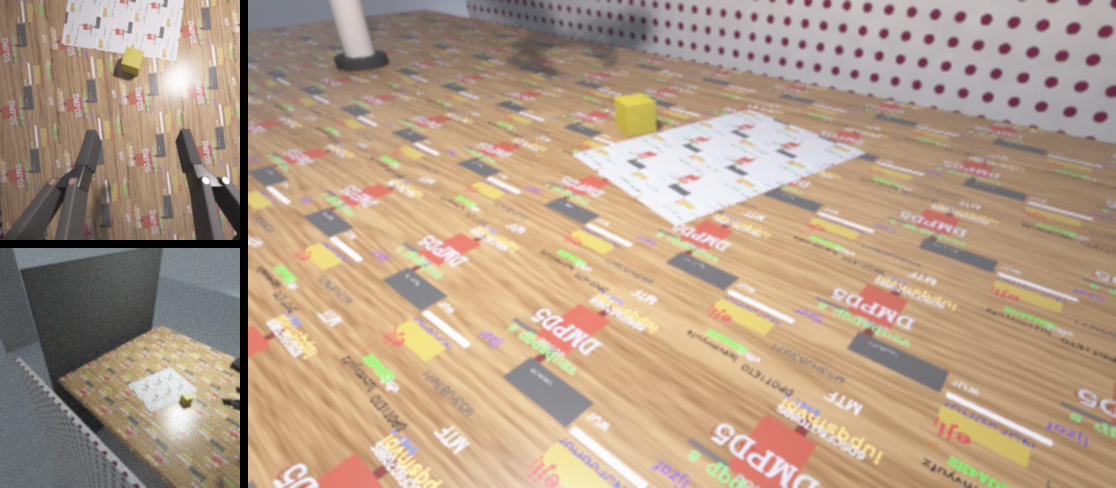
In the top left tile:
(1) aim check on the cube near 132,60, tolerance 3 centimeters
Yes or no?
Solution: yes
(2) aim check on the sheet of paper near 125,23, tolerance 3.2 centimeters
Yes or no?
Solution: no
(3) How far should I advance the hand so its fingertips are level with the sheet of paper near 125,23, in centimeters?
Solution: I'd say 31.9 centimeters.
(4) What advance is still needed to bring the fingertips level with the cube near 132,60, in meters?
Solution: 0.203 meters ahead.
